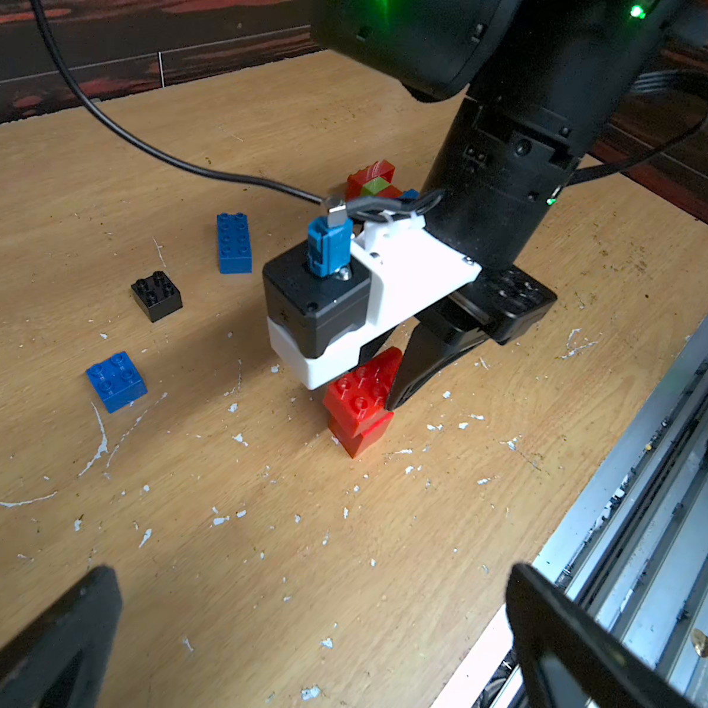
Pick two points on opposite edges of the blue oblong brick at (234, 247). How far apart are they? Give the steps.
Physical size ≈ 6.5 cm
Edge pixels: (232, 213), (236, 273)
Size in pixels = √((236 - 232)² + (273 - 213)²) = 60 px
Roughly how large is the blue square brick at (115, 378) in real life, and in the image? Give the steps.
Physical size ≈ 3.7 cm
Edge pixels: (105, 360), (130, 404)
Size in pixels = √((130 - 105)² + (404 - 360)²) = 51 px
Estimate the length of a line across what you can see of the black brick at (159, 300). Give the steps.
Physical size ≈ 3.8 cm
Edge pixels: (147, 277), (167, 315)
Size in pixels = √((167 - 147)² + (315 - 277)²) = 43 px
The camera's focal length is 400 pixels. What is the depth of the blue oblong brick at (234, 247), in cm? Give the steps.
Depth = focal length × physical size / size in pixels = 400 × 6.5 / 60 = 43.3 cm
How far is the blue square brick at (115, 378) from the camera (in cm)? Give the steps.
Depth = focal length × physical size / size in pixels = 400 × 3.7 / 51 = 29.0 cm
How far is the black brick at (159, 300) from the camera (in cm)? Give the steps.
Depth = focal length × physical size / size in pixels = 400 × 3.8 / 43 = 35.3 cm
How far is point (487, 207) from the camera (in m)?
0.17
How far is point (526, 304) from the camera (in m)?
0.19
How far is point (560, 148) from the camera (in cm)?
15.9
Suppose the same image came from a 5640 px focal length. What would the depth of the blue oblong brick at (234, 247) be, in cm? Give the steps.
Depth = focal length × physical size / size in pixels = 5640 × 6.5 / 60 = 611.0 cm
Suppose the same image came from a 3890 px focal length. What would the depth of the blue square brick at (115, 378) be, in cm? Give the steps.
Depth = focal length × physical size / size in pixels = 3890 × 3.7 / 51 = 282.2 cm
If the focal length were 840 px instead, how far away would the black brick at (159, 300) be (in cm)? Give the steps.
Depth = focal length × physical size / size in pixels = 840 × 3.8 / 43 = 74.2 cm
